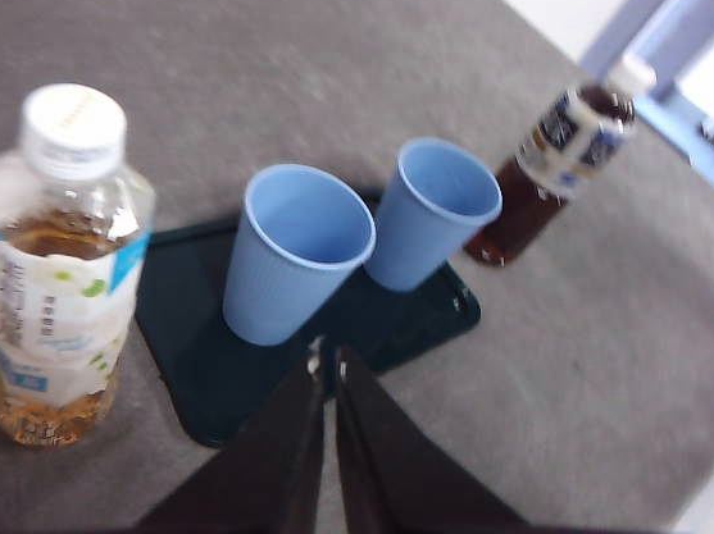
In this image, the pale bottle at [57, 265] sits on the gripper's left.
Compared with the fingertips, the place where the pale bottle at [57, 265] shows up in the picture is higher.
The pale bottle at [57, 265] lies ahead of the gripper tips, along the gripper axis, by 8 cm.
